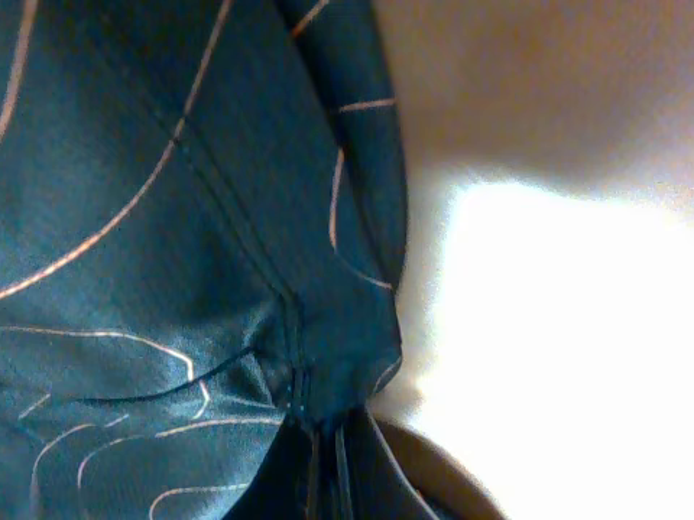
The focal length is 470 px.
distance the spot at pixel (393,465) and the spot at pixel (641,452)
(Unit: m) Roughly is fine. Digits only.
0.07

How far does the spot at pixel (420,471) lie from the point of view of this shot? (Unit: m) Roughly is fine. Digits only.
0.12

Find the distance between the spot at pixel (690,471) and the camera. (Unit: m) Roughly is fine. Digits only.
0.10

What's the z-distance of the spot at pixel (677,458) from the camera? (Unit: m) Roughly is fine. Digits only.
0.10

Please compare the spot at pixel (393,465) and the spot at pixel (649,439) and say which is nearer to the camera.
spot at pixel (393,465)

